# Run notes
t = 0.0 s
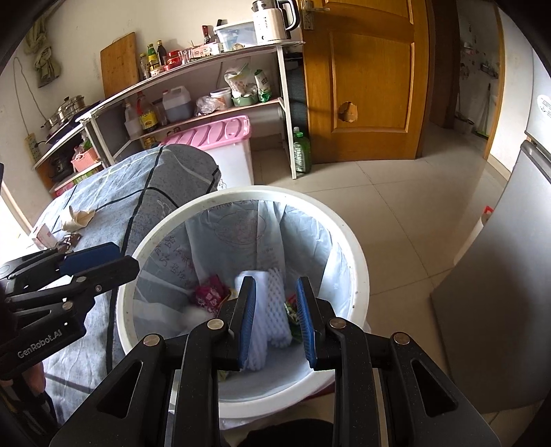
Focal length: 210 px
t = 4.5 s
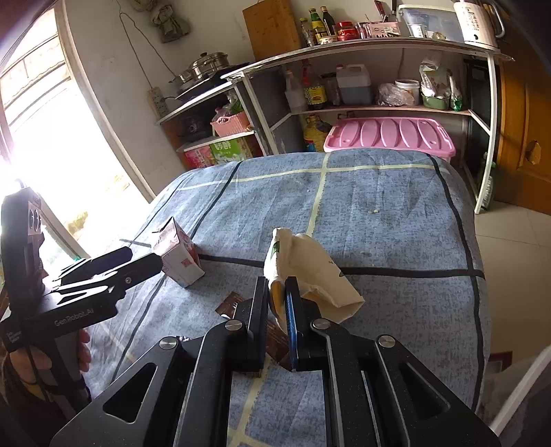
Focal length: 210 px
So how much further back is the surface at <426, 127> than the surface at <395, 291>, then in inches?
20.1 inches behind.

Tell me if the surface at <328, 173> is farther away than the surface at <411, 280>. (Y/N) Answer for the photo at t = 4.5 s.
Y

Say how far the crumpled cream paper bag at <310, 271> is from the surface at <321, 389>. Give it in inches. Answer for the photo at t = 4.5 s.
It's about 3.2 inches.

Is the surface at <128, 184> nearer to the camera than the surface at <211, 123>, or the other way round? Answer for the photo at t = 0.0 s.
The surface at <128, 184> is the nearer one.

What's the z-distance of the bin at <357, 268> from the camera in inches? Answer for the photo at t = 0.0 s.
Depth: 6.2 inches.

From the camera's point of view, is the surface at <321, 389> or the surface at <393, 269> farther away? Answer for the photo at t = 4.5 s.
Probably the surface at <393, 269>.

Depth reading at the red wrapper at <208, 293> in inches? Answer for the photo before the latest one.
I'd estimate 10.7 inches.

